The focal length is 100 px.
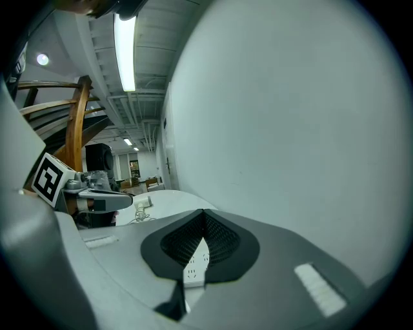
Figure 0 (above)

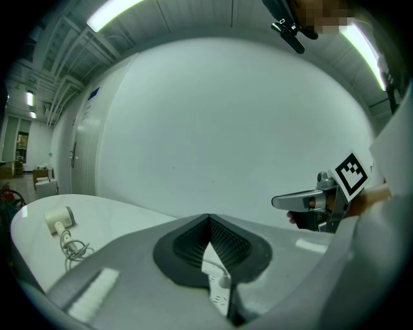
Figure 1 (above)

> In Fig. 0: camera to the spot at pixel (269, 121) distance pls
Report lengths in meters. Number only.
0.22
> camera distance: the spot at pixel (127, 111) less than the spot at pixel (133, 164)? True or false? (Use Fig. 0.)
true
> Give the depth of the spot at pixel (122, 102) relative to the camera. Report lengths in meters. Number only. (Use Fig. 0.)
1.29
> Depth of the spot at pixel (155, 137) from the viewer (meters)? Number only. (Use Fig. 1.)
0.46
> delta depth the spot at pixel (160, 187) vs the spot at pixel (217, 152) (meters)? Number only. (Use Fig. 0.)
3.00
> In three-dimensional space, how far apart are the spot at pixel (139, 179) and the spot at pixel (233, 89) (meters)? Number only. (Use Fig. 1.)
0.69
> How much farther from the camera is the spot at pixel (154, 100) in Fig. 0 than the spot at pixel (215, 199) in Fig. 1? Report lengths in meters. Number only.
1.09
